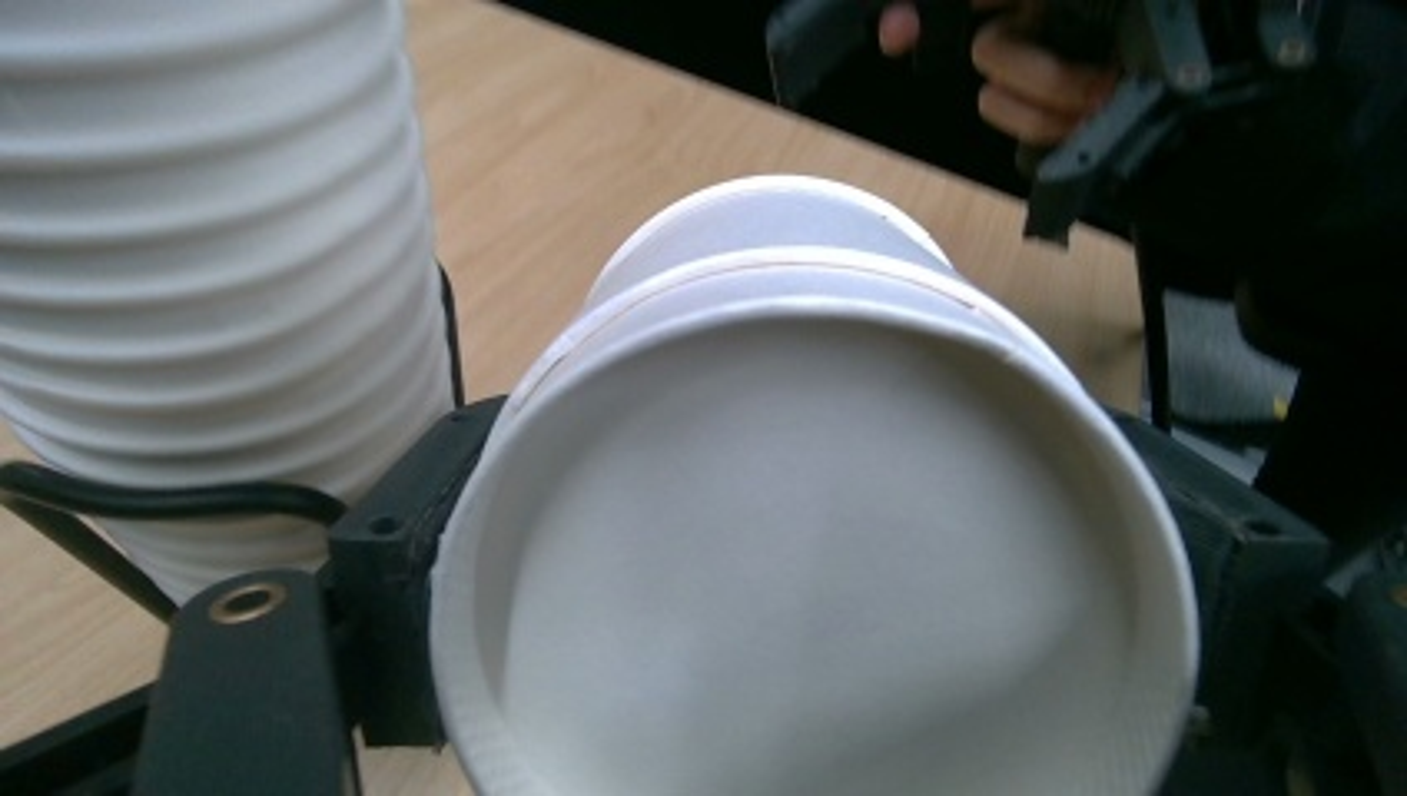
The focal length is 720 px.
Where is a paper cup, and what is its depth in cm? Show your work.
Position in the image: (814, 565)
Edges: (469, 485), (1153, 485)
Span in the image = 1153 - 469 = 684 px
Actual span ~ 5.9 cm
Depth = focal length * actual span / span in the image = 720 * 5.9 / 684 = 6.2 cm
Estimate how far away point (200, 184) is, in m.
0.102
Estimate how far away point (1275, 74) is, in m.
0.167
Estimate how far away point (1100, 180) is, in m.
0.172
